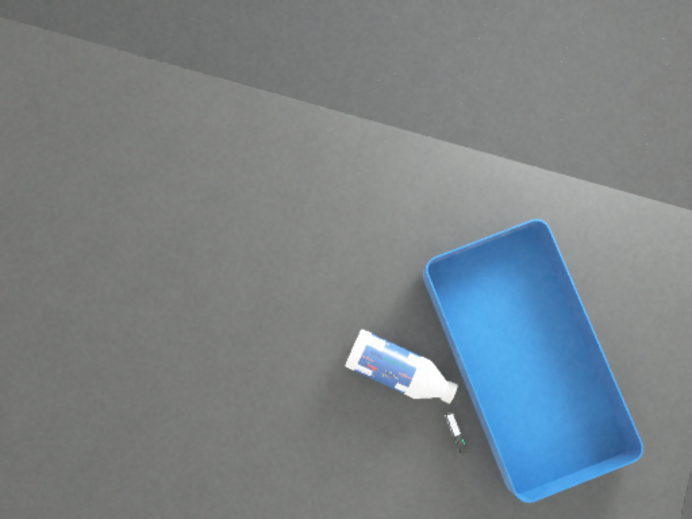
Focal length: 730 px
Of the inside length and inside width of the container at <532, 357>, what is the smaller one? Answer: 19.0 cm
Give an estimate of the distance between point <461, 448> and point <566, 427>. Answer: 16.7 cm
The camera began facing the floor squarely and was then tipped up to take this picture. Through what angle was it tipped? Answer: 8 degrees
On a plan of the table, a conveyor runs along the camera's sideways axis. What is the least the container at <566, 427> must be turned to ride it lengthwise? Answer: 69 degrees
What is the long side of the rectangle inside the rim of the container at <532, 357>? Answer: 36.8 cm
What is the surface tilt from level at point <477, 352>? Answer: 0 degrees
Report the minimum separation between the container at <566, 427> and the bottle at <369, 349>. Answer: 1.5 cm
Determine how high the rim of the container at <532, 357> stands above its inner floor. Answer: 6.1 cm
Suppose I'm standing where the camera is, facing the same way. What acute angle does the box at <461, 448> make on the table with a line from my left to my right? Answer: 69 degrees
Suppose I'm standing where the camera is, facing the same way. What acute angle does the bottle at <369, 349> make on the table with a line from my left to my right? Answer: 25 degrees
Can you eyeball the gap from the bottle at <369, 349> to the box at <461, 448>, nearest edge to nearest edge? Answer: 1.6 cm
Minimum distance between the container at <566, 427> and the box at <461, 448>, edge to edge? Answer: 3.7 cm
